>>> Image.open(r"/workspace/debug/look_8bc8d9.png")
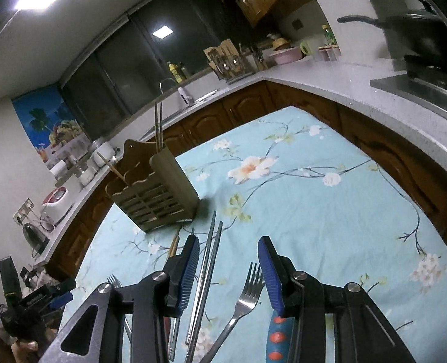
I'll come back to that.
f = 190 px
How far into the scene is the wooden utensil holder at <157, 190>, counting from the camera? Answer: 0.313 metres
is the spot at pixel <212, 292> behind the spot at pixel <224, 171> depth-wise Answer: No
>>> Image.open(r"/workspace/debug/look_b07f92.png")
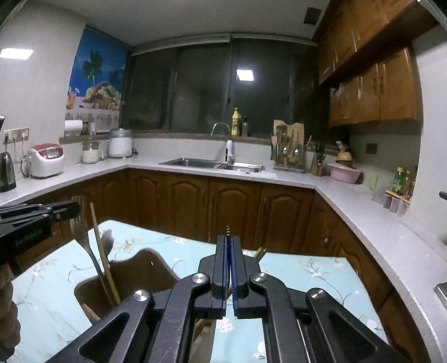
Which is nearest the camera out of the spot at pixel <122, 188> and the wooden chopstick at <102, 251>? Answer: The wooden chopstick at <102, 251>
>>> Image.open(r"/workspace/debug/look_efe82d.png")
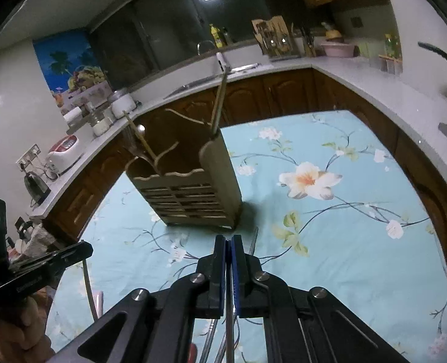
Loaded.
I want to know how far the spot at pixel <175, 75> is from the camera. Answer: 1.680 metres
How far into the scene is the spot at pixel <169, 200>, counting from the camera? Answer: 0.282 metres
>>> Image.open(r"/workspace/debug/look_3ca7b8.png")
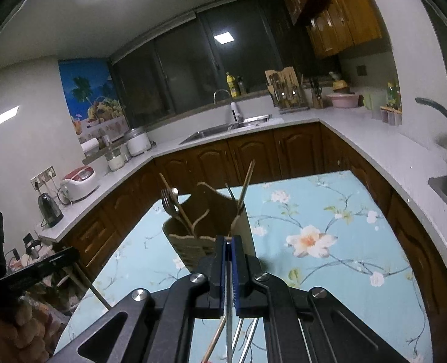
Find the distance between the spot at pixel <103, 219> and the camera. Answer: 1.039 metres
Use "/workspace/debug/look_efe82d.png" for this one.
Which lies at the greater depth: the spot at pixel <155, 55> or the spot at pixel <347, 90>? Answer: The spot at pixel <155, 55>
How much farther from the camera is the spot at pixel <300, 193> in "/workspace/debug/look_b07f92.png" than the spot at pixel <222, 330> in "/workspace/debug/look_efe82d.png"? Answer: 1.003 metres
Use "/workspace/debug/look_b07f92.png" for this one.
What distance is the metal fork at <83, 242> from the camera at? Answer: 0.160 metres
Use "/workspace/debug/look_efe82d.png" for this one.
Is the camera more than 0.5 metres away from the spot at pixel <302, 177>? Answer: No
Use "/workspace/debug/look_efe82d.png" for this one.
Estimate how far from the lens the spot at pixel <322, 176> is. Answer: 0.301 metres
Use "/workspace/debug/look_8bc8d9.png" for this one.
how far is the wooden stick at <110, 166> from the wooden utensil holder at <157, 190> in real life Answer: 0.157 metres
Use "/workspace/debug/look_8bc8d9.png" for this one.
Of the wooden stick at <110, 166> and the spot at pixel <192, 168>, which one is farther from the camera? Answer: The spot at pixel <192, 168>
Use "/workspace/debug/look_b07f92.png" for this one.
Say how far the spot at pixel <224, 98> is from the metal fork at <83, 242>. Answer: 1.930 metres
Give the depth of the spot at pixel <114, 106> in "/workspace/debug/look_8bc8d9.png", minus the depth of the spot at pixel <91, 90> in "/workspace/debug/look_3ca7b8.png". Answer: 0.295 metres
